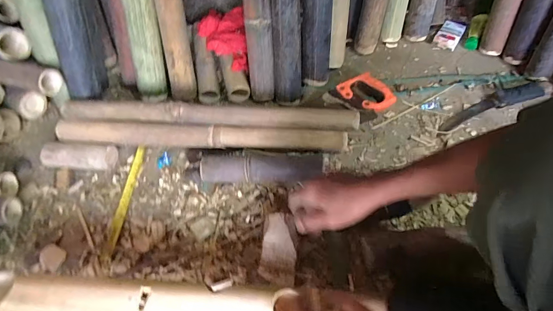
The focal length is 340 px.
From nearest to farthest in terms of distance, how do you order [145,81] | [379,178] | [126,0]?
[379,178] → [126,0] → [145,81]

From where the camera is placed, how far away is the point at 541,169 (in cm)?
18.1

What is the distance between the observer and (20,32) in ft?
2.542

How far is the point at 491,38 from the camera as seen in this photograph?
82.9cm

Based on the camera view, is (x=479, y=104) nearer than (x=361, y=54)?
Yes

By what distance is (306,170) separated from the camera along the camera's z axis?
27.76 inches

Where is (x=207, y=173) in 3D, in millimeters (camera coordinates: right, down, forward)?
(-144, 37, 714)

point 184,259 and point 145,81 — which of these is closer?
point 184,259

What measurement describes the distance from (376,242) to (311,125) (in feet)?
0.891

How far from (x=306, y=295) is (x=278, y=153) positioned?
33.7cm

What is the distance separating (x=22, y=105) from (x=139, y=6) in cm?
40.5

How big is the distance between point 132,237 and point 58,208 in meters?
0.199

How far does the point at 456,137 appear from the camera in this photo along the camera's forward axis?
744mm

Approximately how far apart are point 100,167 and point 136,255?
0.229m

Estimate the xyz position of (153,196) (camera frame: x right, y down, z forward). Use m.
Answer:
(-0.269, 0.089, 0.756)

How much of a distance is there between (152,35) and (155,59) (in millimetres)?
57

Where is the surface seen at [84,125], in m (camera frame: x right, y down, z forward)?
(-0.430, -0.069, 0.770)

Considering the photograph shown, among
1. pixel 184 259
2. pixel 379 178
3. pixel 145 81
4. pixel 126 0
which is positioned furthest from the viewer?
pixel 145 81

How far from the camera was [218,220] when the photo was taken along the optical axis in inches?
27.41

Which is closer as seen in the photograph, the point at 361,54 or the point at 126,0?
the point at 126,0

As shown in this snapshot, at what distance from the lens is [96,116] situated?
0.757 meters

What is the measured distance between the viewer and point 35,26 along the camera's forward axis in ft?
2.409

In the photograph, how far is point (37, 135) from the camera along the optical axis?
892 mm
